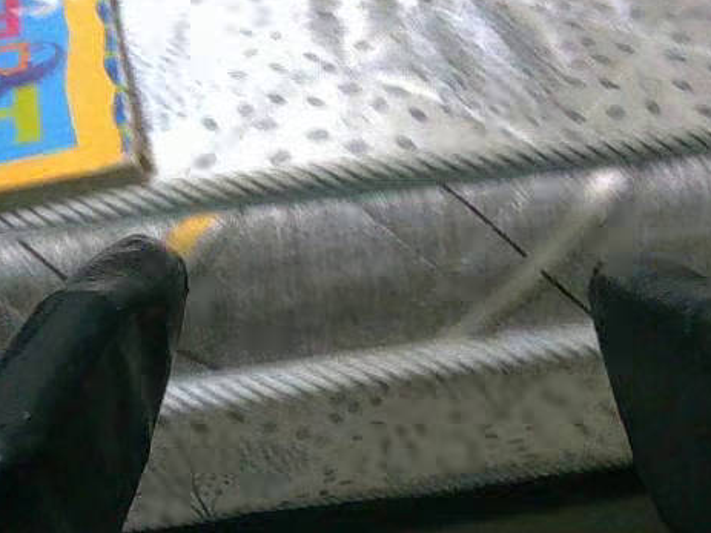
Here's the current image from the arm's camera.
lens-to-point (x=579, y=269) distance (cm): 23.0
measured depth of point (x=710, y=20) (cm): 29.1
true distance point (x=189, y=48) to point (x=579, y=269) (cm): 19.2
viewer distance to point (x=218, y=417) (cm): 24.2
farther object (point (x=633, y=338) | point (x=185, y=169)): point (x=185, y=169)
